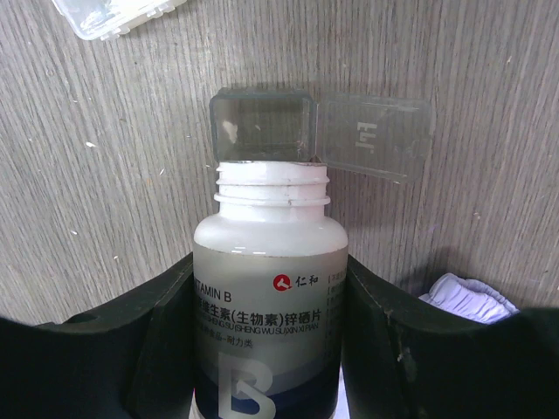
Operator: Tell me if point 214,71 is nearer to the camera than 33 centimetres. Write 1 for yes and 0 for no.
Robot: 1
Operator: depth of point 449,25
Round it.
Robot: 13 centimetres
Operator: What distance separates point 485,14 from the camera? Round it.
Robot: 13 centimetres
